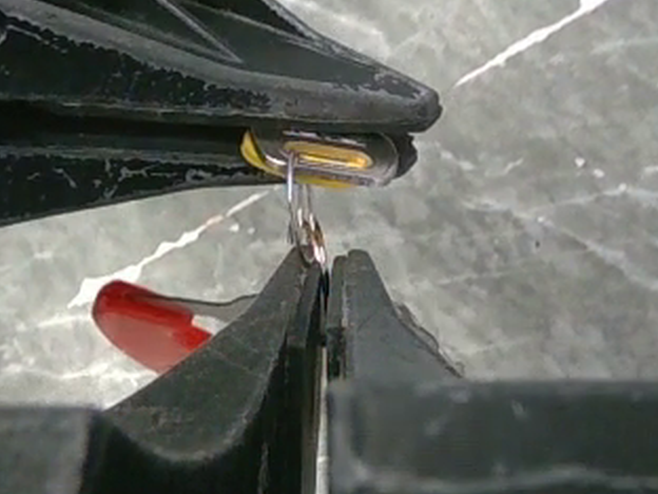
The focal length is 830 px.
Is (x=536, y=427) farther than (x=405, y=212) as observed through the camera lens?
No

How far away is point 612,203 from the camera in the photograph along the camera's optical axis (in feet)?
1.300

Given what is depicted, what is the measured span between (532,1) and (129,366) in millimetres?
280

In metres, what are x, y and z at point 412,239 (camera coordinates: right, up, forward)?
(0.041, 0.004, 0.411)

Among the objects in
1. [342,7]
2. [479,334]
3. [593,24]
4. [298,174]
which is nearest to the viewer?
[298,174]

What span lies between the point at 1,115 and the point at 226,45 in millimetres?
40

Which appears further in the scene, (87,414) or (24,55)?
(24,55)

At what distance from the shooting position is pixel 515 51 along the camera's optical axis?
0.424 m

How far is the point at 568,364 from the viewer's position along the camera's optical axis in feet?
1.258

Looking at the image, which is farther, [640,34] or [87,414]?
[640,34]

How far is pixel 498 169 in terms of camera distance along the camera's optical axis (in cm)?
41.1

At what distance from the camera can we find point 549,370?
0.384 m

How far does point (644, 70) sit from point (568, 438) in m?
0.416

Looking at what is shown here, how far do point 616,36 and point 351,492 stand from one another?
0.426 metres

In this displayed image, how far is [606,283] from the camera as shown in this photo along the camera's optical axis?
1.274 feet

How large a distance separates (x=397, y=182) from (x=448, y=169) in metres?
0.026

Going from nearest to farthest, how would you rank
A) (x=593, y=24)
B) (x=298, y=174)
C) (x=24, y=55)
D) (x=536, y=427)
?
1. (x=536, y=427)
2. (x=24, y=55)
3. (x=298, y=174)
4. (x=593, y=24)

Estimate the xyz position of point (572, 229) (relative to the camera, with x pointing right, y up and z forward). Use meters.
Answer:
(0.118, 0.009, 0.397)

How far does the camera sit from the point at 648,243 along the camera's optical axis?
38.9 cm

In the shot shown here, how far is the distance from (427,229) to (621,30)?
14.6 centimetres

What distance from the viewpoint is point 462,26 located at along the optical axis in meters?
0.433

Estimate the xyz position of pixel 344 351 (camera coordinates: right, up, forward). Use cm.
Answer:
(0.2, -1.2, 9.7)

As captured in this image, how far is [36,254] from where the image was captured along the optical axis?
446mm
